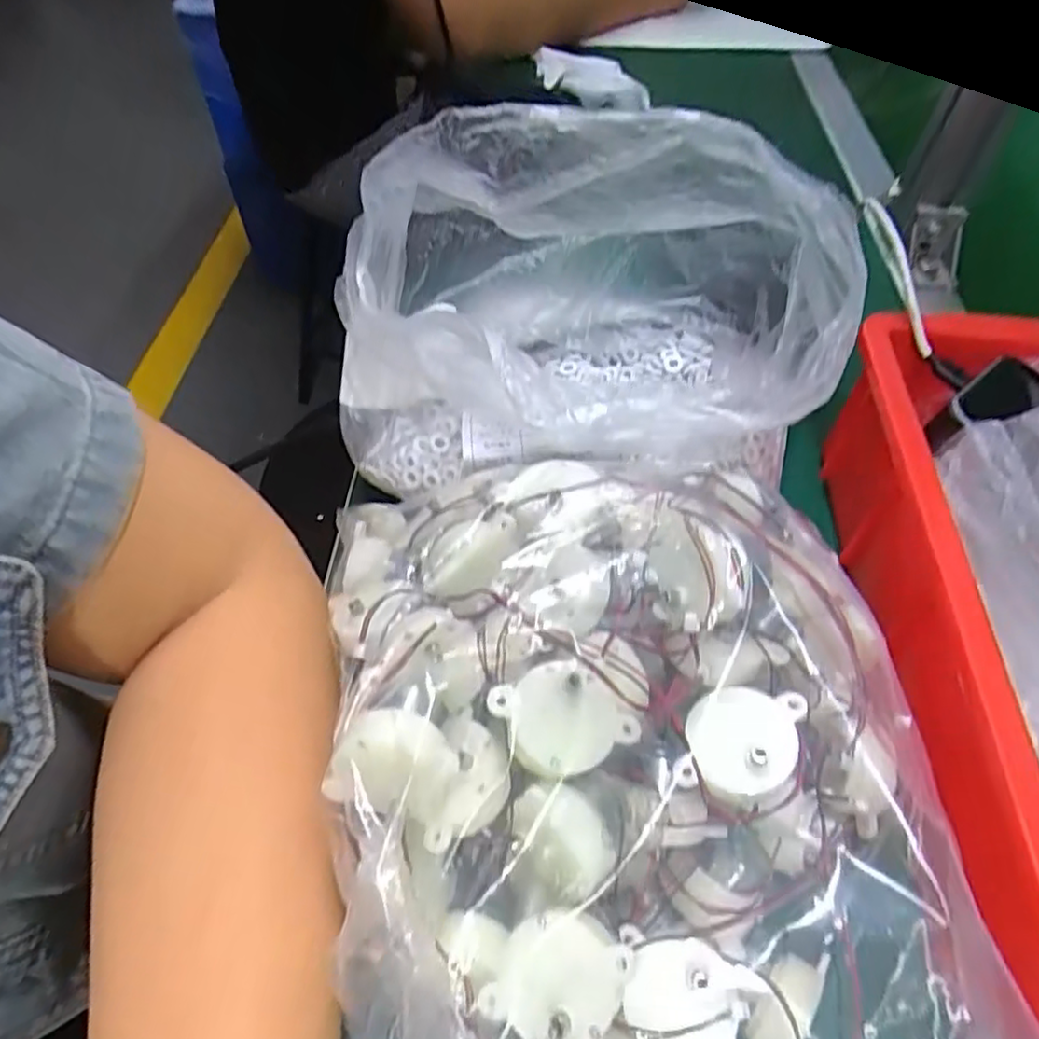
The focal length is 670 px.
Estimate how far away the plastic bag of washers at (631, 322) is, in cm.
28.5
